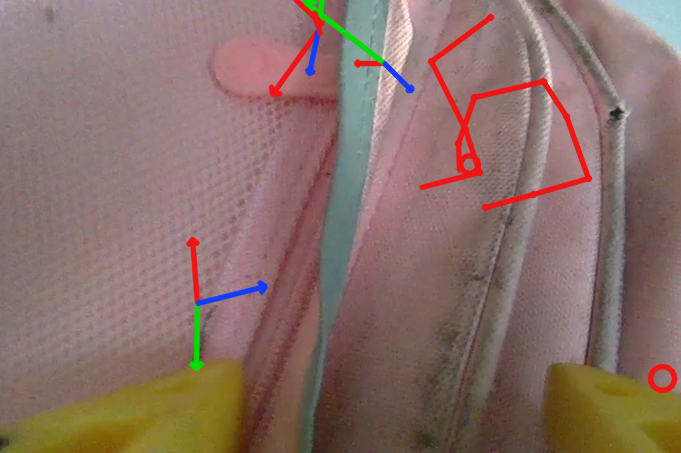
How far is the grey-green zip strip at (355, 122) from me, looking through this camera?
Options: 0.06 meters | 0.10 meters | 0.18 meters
0.10 meters

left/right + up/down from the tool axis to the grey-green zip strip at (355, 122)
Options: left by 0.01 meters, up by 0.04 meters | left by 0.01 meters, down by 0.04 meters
left by 0.01 meters, up by 0.04 meters

